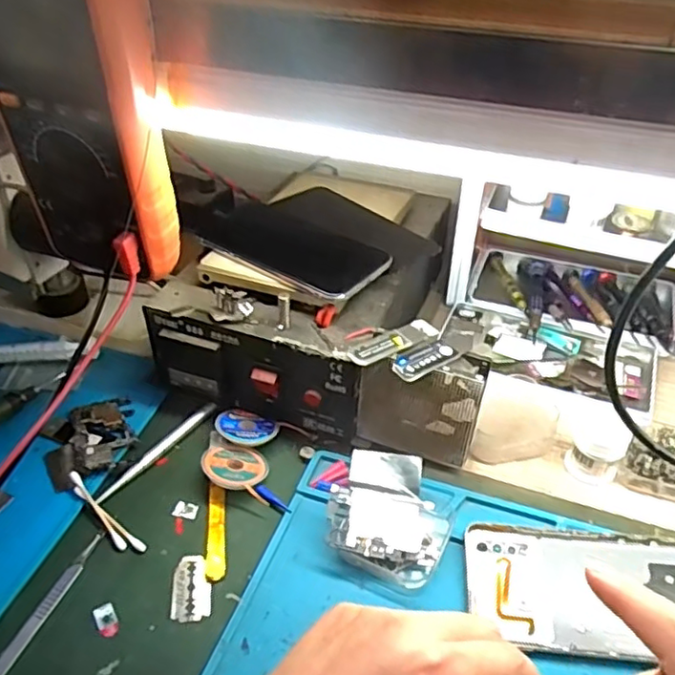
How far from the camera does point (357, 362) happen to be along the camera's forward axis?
39.4cm

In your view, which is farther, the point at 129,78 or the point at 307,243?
the point at 307,243

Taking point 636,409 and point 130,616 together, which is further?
point 636,409

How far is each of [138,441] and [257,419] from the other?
0.09 m

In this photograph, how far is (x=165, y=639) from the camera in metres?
0.34

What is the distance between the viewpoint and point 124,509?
41.1 centimetres

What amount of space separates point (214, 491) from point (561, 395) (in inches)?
10.35

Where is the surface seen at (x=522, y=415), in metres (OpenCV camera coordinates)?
(0.136, 0.058, 0.460)

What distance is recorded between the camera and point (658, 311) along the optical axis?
57.1 cm

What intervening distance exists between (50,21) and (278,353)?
0.26 m

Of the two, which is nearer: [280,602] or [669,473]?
[280,602]

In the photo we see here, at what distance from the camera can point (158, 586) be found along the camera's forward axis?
1.202 ft

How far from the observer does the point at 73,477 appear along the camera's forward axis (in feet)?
1.36

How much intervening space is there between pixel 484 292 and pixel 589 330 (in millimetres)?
101

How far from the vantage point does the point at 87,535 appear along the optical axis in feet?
1.29

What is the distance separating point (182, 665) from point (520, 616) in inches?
7.38

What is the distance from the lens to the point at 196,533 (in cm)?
40.1

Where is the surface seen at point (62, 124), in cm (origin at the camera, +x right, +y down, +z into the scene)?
(-13.9, -10.7, 32.0)

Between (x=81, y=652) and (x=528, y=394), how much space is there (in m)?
0.34

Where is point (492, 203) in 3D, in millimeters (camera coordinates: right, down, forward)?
(131, -112, 539)

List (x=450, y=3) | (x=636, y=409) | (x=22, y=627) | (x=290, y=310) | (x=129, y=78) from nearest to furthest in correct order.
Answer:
(x=450, y=3), (x=129, y=78), (x=22, y=627), (x=290, y=310), (x=636, y=409)

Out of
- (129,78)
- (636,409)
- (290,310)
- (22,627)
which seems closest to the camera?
(129,78)

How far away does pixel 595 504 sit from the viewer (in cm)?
42.7
